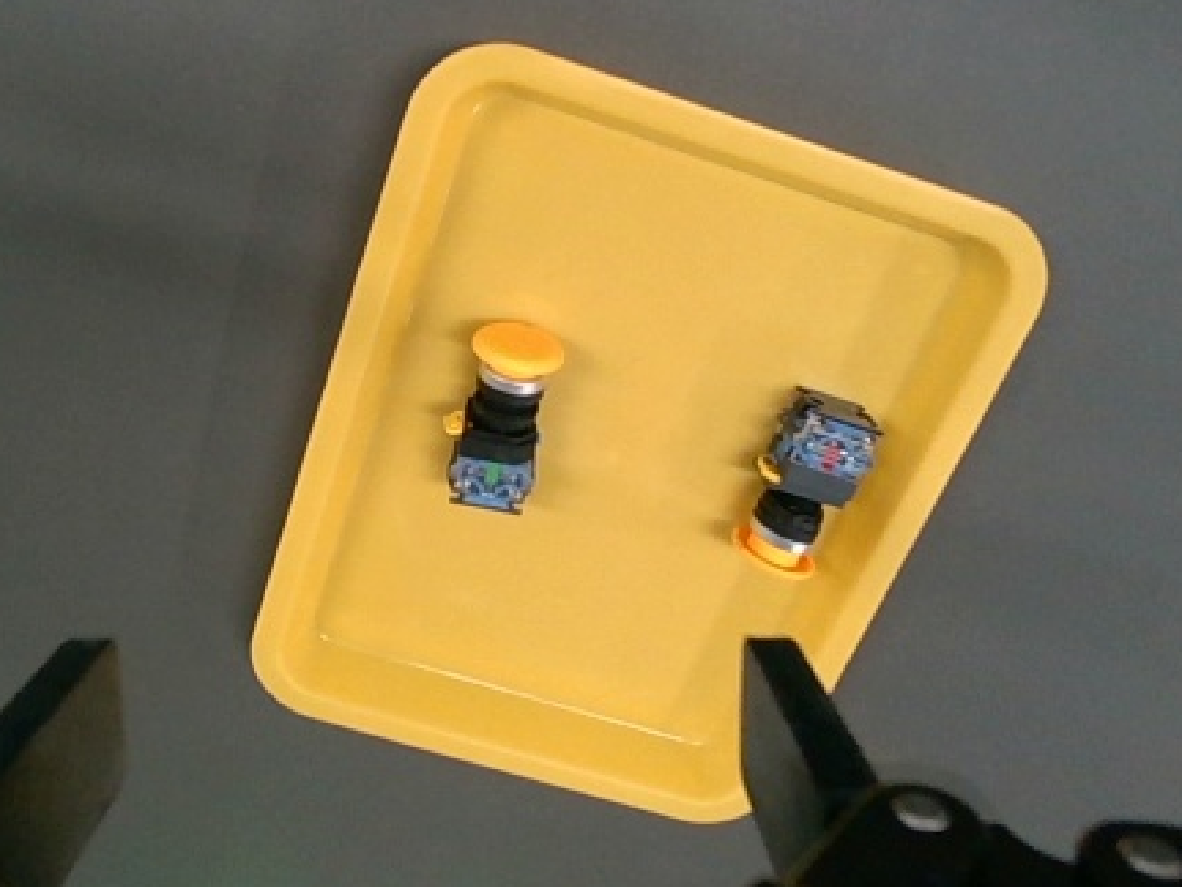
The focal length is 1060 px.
The z-distance from the camera to the yellow-capped button near (518,351) is 434 millimeters.
The yellow tray has a width of 262 millimeters.
The range from the camera to the yellow tray is 450 millimeters.
